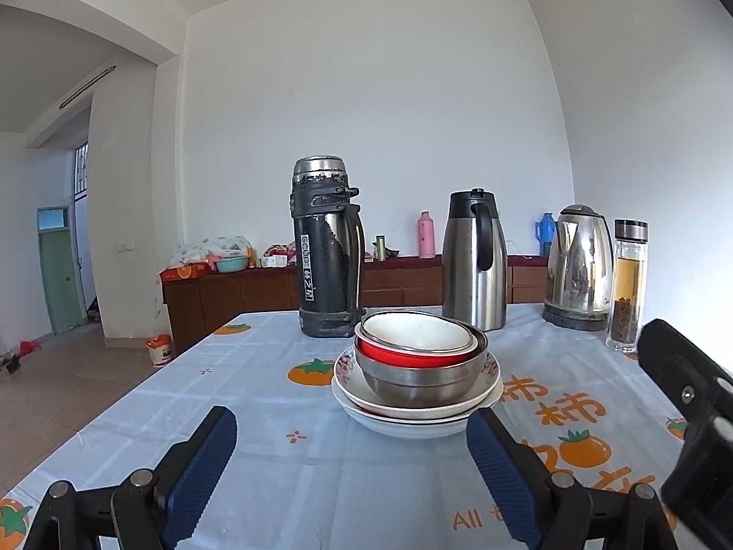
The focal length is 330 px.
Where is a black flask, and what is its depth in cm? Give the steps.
Pixel: (328, 247)
Opposite edges: (295, 249), (364, 244)
Size in pixels = √((364 − 295)² + (249 − 244)²) = 69 px
Actual size ≈ 12.4 cm
Depth = focal length × actual size ÷ size in pixels = 330 × 12.4 ÷ 69 = 59.3 cm
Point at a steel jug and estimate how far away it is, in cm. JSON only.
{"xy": [474, 263], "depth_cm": 53.6}
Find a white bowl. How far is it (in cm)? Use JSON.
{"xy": [418, 334], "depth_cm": 32.7}
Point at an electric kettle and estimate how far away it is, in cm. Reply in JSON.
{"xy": [580, 268], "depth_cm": 51.8}
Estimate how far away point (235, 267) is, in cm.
248.4
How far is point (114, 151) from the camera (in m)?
2.574
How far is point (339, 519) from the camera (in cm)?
19.5
